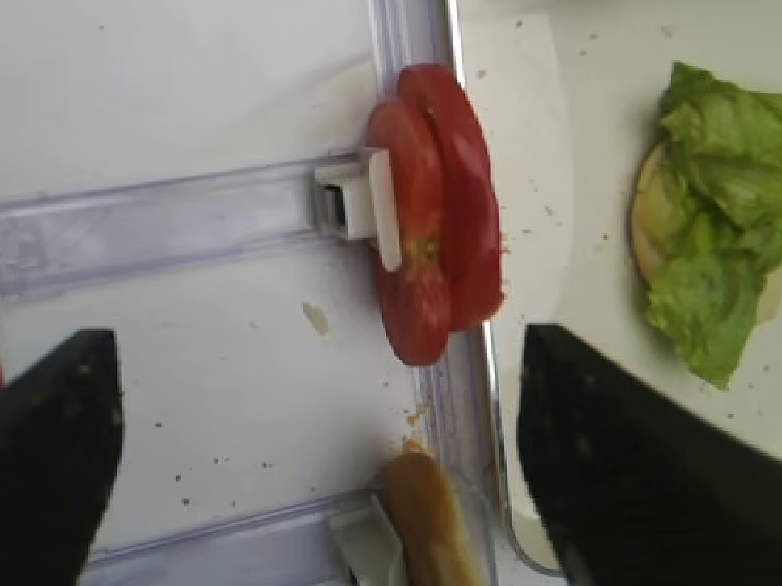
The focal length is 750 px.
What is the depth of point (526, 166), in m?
0.308
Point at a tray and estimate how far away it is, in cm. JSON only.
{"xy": [564, 70], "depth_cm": 30.8}
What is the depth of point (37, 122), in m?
0.271
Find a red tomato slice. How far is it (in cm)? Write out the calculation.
Location: (430, 87)
Edge pixels: (430, 65), (487, 317)
Size in the image = √((487 - 430)² + (317 - 65)²) = 258 px
True size ≈ 8.5 cm
Distance from the camera = focal length · true size / size in the image = 750 · 8.5 / 258 = 24.7 cm
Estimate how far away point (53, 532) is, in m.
0.094
